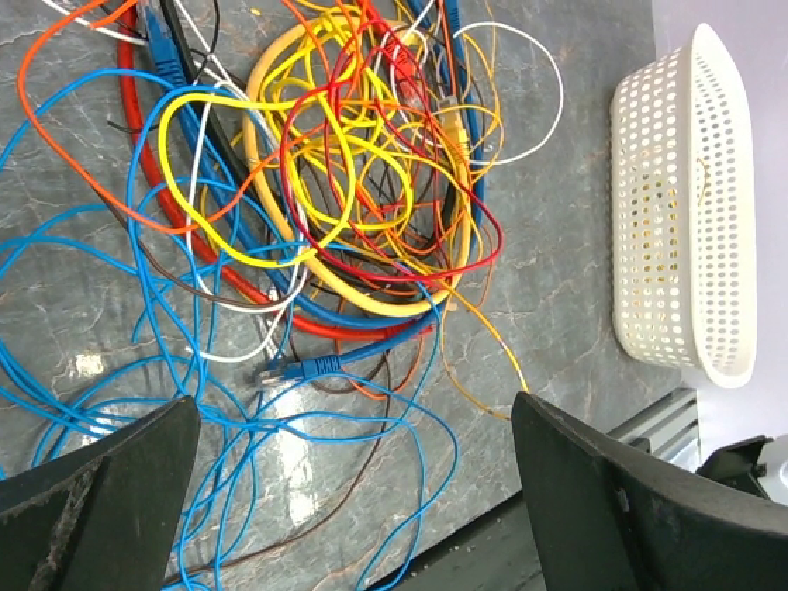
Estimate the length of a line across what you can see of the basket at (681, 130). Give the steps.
True size ~ 29.7 cm
Edge pixels: (680, 50), (686, 366)
Size in the image = sqrt((686 - 680)**2 + (366 - 50)**2) = 316 px
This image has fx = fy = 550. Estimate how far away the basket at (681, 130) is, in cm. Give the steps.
Distance from the camera = focal length * true size / size in the image = 550 * 29.7 / 316 = 51.7 cm
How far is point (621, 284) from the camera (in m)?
0.549
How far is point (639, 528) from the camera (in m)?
0.083
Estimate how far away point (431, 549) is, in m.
0.362
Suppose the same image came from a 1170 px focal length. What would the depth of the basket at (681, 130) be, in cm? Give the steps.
Distance from the camera = focal length * true size / size in the image = 1170 * 29.7 / 316 = 110.0 cm
